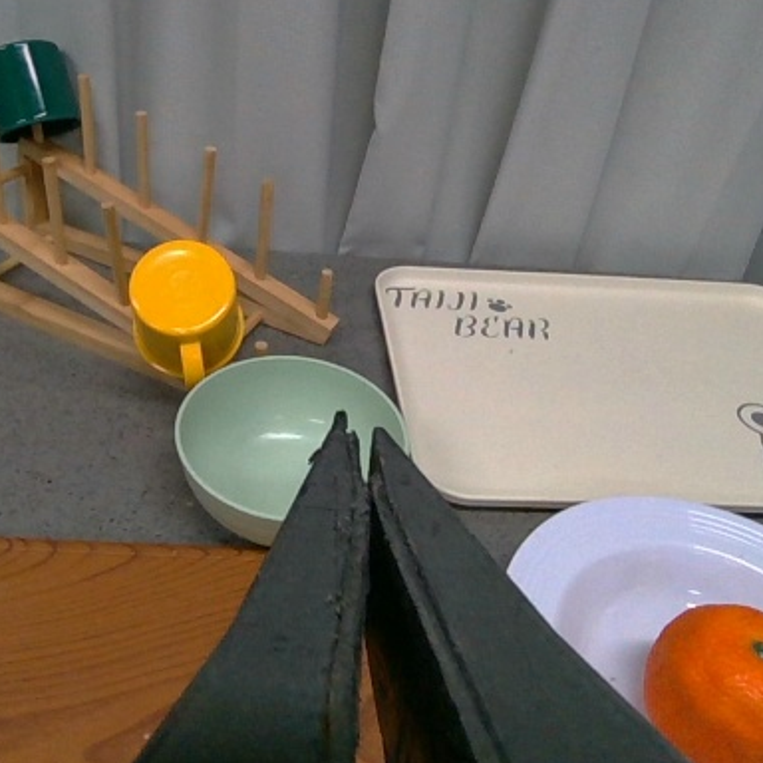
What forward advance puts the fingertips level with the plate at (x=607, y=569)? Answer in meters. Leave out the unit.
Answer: 0.226
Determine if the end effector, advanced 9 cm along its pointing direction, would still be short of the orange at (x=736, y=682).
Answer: Yes
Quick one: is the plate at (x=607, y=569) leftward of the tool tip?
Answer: No
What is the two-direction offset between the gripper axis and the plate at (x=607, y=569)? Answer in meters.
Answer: 0.174 to the right, 0.276 down
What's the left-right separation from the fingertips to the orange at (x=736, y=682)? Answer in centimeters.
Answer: 18.6 to the right
